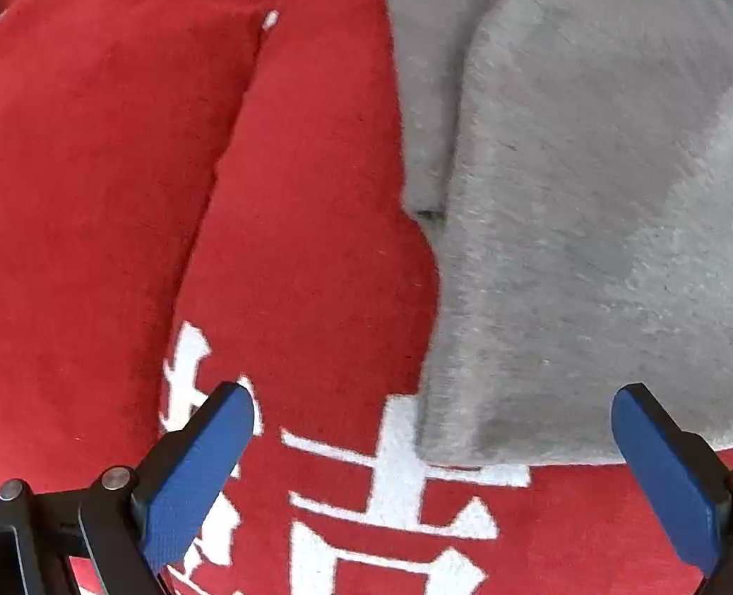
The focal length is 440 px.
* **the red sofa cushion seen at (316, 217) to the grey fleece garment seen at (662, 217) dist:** 145 mm
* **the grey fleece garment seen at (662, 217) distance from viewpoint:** 140 mm
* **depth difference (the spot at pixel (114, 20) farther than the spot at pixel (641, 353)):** 66 mm
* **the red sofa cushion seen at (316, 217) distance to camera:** 187 mm
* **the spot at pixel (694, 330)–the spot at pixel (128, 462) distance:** 283 mm
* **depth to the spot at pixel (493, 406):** 147 mm
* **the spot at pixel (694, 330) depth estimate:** 143 mm
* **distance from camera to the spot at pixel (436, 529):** 160 mm
